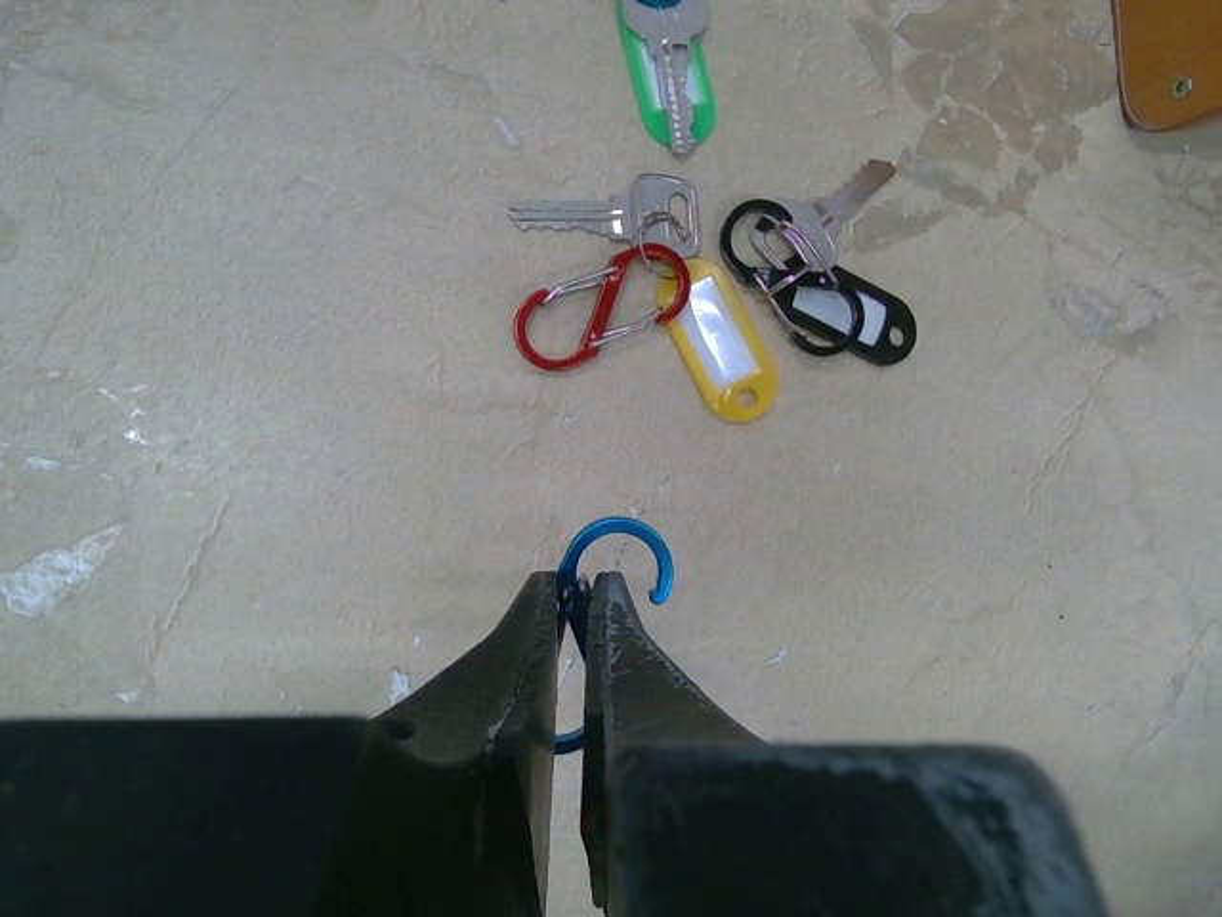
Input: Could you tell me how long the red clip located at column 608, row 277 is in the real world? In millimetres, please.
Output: 51 millimetres
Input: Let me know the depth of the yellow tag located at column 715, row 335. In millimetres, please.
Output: 210 millimetres
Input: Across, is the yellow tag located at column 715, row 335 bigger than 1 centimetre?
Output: yes
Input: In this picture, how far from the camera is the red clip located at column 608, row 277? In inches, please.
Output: 7.9 inches
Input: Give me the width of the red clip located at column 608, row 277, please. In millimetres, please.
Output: 19 millimetres
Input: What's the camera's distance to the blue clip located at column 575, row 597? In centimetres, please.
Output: 13.7 centimetres
